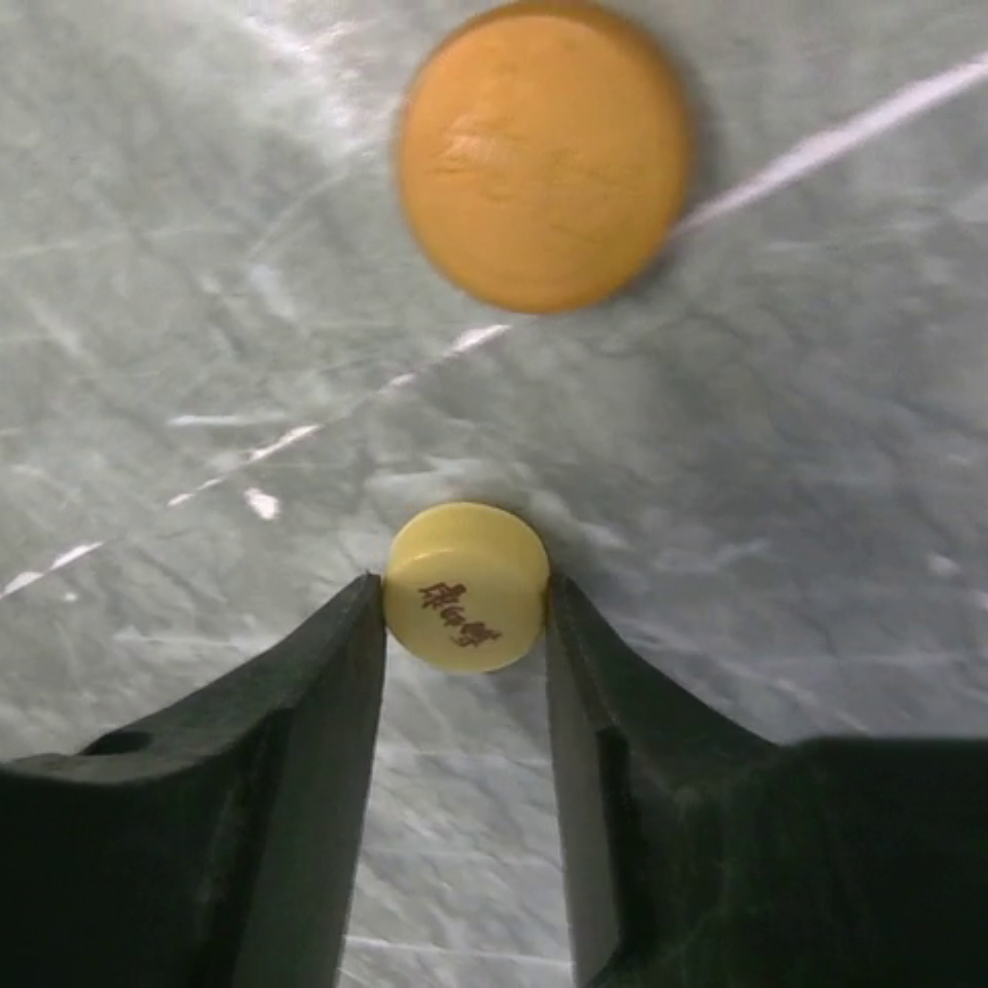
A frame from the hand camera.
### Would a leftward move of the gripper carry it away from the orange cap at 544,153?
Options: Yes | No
Yes

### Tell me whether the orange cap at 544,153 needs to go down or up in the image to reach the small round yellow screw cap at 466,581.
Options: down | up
down

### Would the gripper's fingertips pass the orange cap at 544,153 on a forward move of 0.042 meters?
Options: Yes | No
Yes

